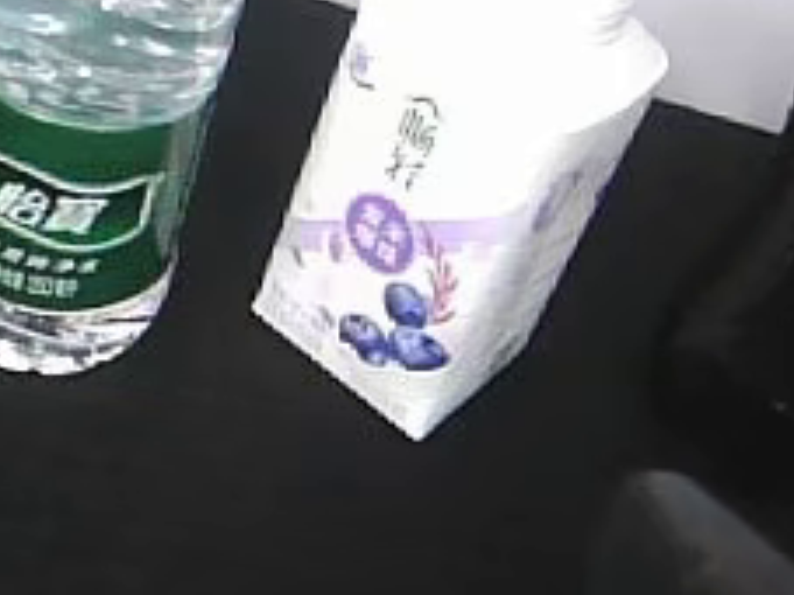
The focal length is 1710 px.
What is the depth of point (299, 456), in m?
0.377
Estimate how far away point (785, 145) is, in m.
0.367
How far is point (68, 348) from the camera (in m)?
0.376
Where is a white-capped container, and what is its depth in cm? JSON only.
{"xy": [494, 75], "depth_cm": 34.2}
